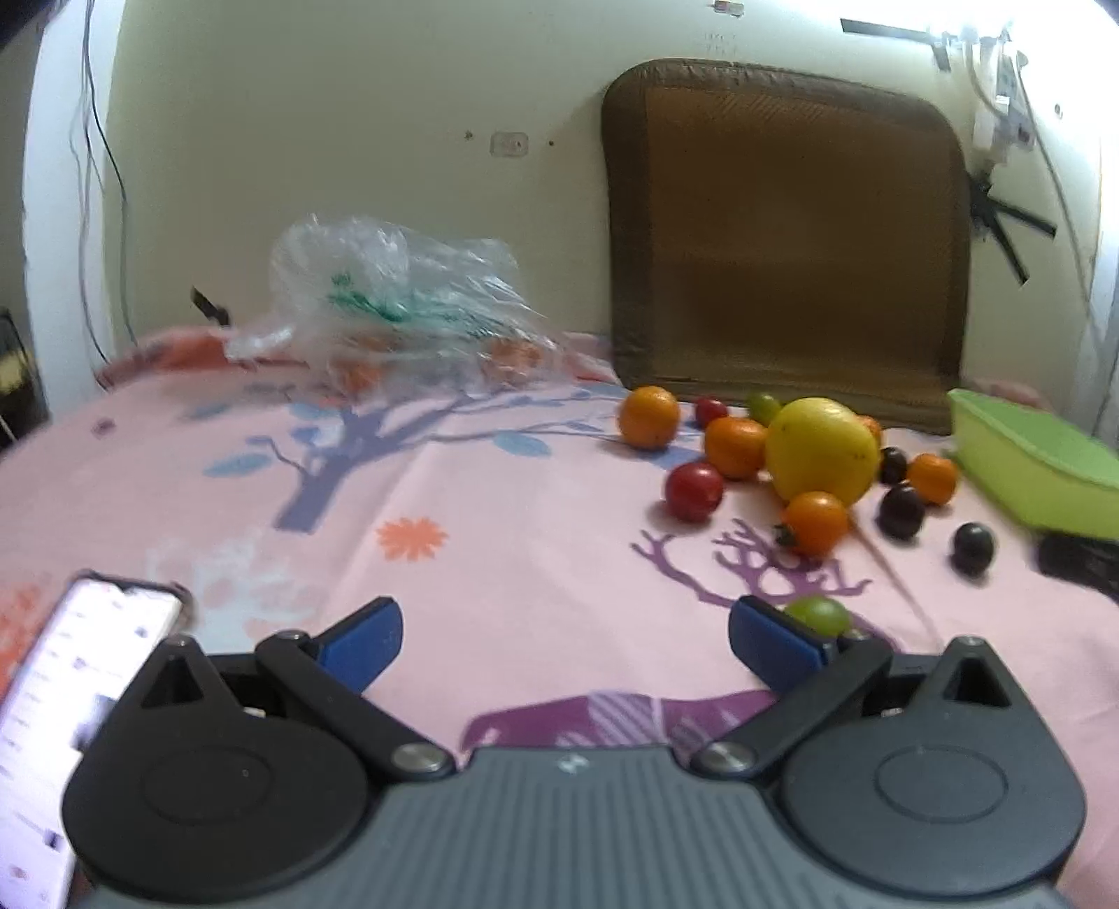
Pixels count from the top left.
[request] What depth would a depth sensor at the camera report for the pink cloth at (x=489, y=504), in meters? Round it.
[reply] 0.25
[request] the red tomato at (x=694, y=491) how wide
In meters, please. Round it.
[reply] 0.03
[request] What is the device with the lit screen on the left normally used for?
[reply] Making calls and using apps
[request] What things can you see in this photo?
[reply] There are small colourful fruits, a larger yellow fruit, a green container, a clear plastic bag, a phone and a brown padded panel on a pink patterned cloth.
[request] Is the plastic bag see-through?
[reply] Yes, it's mostly clear.
